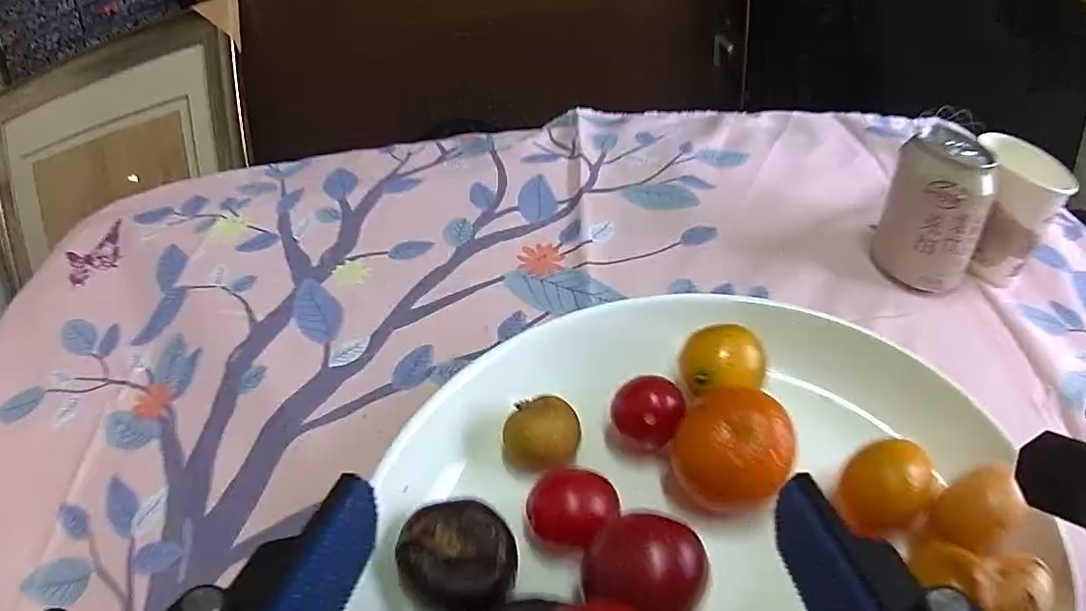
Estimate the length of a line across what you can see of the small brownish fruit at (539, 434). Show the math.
Physical span: about 2.9 cm
Opposite edges: (502, 434), (581, 434)
Apparent span = 581 - 502 = 79 px
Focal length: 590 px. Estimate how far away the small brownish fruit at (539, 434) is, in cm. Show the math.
Depth = focal length * physical span / apparent span = 590 * 2.9 / 79 = 21.7 cm
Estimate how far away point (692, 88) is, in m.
1.00
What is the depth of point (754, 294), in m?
0.31
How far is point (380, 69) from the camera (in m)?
0.89
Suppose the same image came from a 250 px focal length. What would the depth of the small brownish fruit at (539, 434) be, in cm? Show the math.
Depth = focal length * physical span / apparent span = 250 * 2.9 / 79 = 9.2 cm
